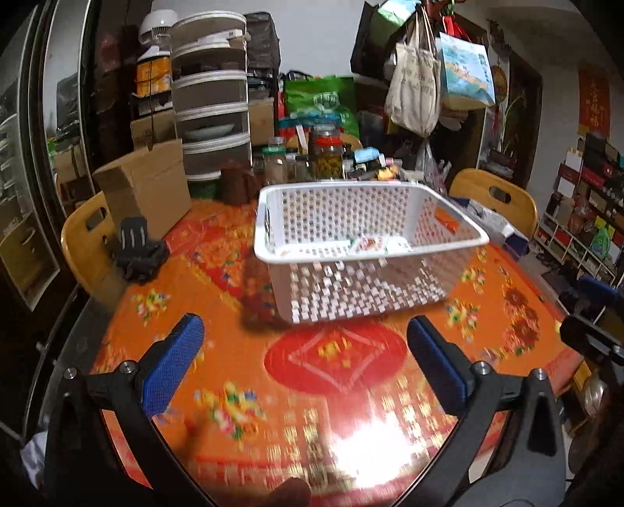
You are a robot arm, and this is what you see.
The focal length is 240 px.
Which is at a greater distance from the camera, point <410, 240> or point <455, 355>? point <410, 240>
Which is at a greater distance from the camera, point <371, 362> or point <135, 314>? point <135, 314>
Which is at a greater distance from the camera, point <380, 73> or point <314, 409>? point <380, 73>
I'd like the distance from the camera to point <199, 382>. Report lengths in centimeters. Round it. 23
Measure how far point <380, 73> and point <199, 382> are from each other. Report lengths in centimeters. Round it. 129
